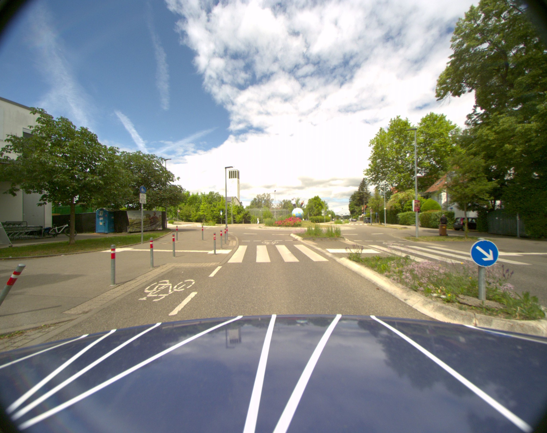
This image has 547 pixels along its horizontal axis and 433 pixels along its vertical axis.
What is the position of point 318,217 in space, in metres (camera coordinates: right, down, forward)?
(13.56, -0.32, 58.78)

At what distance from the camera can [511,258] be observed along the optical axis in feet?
25.1

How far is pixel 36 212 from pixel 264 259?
67.9 feet

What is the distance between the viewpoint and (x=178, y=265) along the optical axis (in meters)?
6.86

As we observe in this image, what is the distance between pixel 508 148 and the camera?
458 inches

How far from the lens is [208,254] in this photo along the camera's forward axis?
866 cm

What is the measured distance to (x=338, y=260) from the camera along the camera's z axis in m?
7.21

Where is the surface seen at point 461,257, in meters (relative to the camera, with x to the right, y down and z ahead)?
(7.69, 1.59, 7.92)

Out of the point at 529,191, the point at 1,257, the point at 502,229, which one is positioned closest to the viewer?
the point at 1,257

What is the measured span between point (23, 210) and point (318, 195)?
60205 mm

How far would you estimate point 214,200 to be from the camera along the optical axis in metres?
58.9

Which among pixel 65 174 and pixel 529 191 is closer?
pixel 65 174

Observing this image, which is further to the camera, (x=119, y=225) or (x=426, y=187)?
(x=426, y=187)

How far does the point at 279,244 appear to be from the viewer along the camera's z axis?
38.4ft

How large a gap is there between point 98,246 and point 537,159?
1134 inches

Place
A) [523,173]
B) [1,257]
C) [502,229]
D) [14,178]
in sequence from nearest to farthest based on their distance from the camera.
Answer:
1. [1,257]
2. [14,178]
3. [523,173]
4. [502,229]

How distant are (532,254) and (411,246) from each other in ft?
14.1

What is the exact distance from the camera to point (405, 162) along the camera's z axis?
38.9m

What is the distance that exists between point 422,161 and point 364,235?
104ft

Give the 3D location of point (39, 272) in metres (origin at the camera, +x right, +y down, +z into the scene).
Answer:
(-7.42, 1.68, 6.06)

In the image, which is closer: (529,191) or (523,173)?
(529,191)

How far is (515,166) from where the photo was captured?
13155 millimetres

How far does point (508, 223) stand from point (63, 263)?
86.9 ft
